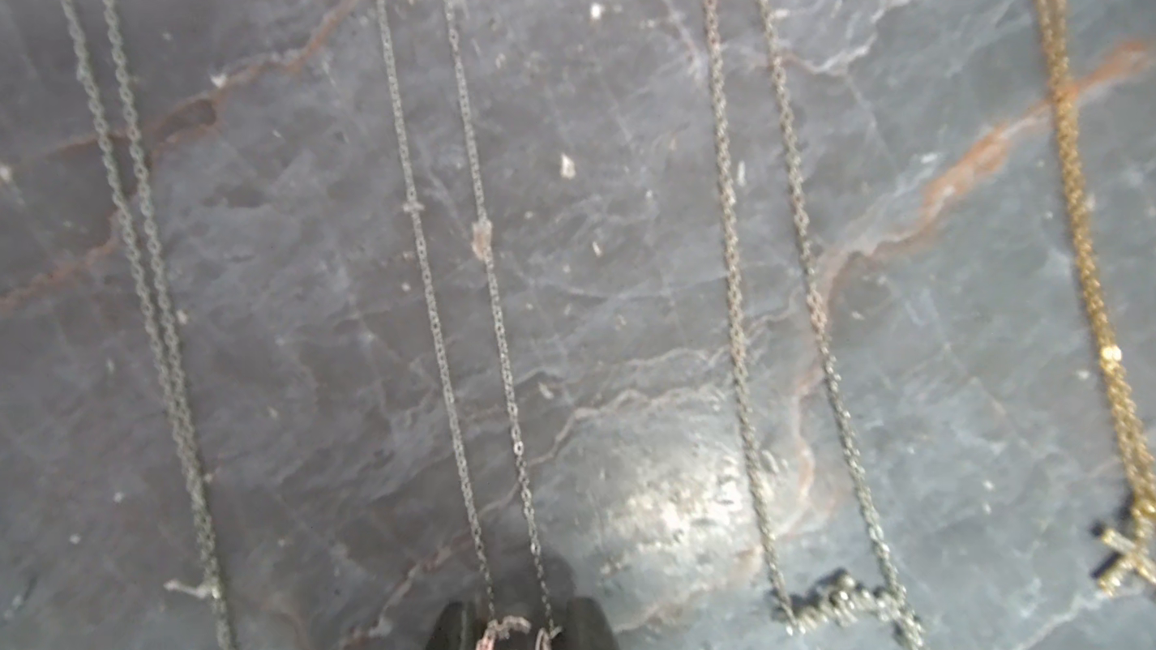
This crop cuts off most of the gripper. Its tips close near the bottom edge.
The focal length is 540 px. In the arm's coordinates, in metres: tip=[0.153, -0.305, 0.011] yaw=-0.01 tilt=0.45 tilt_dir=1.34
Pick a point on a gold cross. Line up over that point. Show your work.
Gold cross: at (1138, 566)
Spot straight below the gripper: (507, 628)
Offset right in the image: about 0.124 m
Offset up in the image: about 0.006 m
Image right, in the arm's axes = (cos(yaw), sin(yaw)) = (cos(-0.01), sin(-0.01)) = (1.000, -0.010)
Image up, in the arm's axes = (-sin(yaw), cos(yaw)) = (0.010, 1.000)
Move = offset right * image right + offset up * image up = 0.124 * (1.000, -0.010) + 0.006 * (0.010, 1.000) = (0.124, 0.005) m
New position = tip + move = (0.153, -0.305) + (0.124, 0.005) = (0.277, -0.300) m
Distance to move = sqrt(0.124^2 + 0.005^2) = 0.124 m
Already lined up (within 0.02 m)? 0.124 >= 0.02, so no
